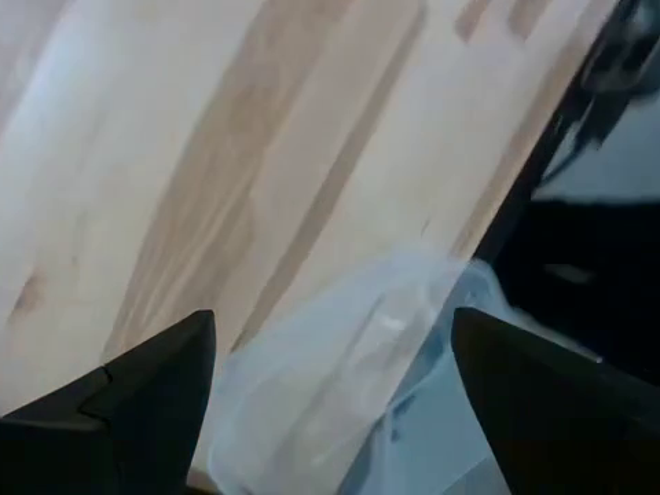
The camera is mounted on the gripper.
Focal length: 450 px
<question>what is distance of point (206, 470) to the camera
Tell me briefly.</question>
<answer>Somewhere near 12.6 in.</answer>
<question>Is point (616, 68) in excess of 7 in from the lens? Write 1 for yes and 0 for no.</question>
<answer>1</answer>
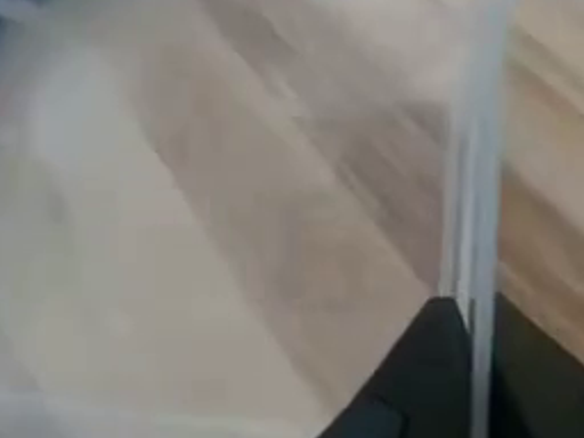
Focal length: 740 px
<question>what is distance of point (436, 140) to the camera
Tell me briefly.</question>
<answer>Somewhere near 7.1 in.</answer>
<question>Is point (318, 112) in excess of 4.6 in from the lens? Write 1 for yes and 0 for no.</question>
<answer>1</answer>
